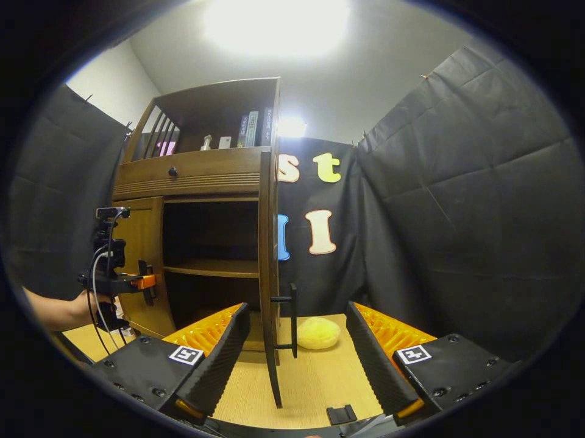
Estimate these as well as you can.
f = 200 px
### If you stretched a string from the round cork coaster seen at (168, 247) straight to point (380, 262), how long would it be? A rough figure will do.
Round cork coaster not visible

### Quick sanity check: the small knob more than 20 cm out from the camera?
Yes

